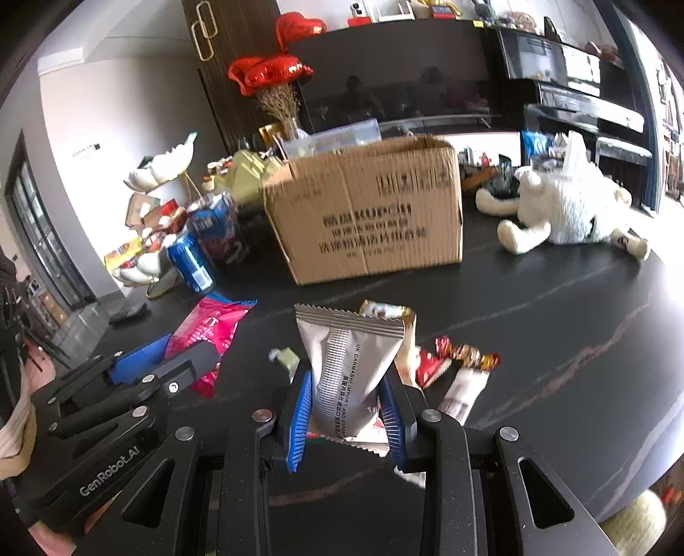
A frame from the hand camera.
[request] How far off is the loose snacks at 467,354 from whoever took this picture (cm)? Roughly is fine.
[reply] 21 cm
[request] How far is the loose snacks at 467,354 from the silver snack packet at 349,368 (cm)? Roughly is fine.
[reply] 15 cm
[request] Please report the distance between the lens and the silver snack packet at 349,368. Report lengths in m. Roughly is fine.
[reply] 0.10 m
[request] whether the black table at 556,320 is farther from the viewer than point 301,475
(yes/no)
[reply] yes
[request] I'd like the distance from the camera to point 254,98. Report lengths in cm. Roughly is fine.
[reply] 121 cm
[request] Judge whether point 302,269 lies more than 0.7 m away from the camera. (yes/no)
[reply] no
